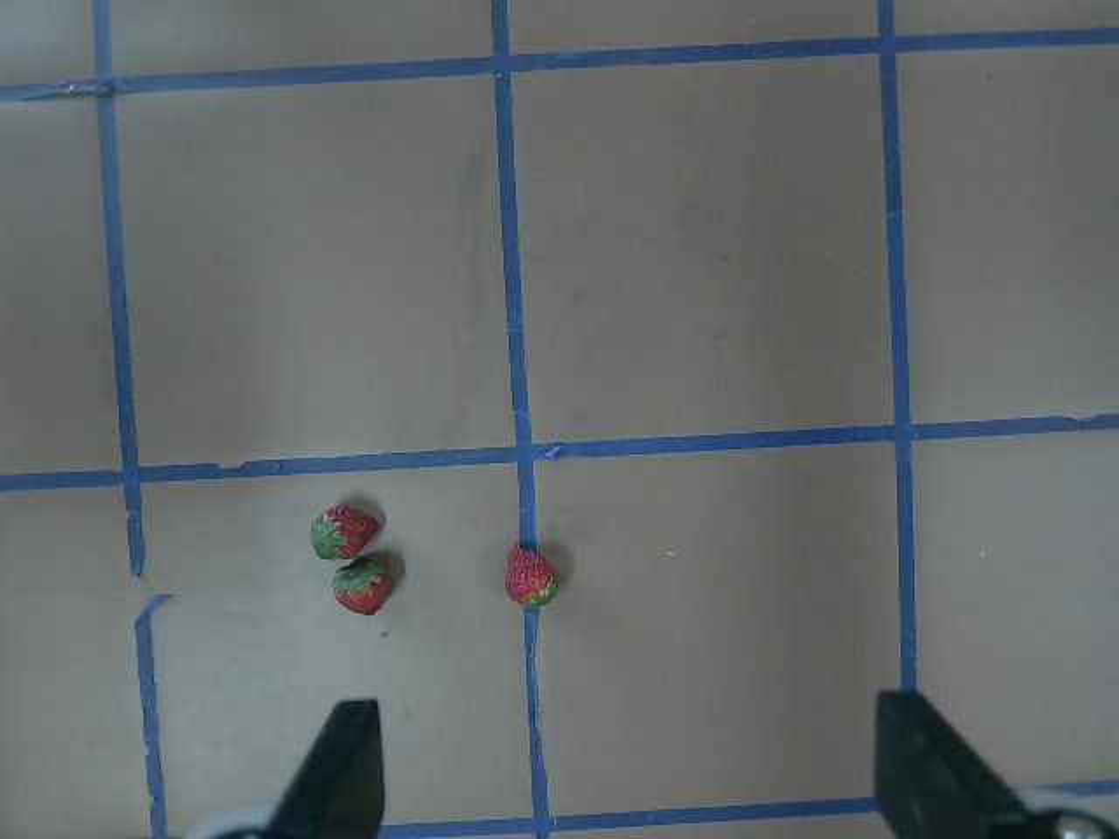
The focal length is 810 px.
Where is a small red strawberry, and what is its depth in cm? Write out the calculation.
Pixel: (343, 532)
Edge pixels: (312, 532), (376, 532)
Span in pixels = 376 - 312 = 64 px
Real span ~ 3.8 cm
Depth = focal length * real span / span in pixels = 810 * 3.8 / 64 = 48.1 cm
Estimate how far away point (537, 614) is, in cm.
51.2
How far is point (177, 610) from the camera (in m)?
0.508
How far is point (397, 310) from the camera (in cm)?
50.1
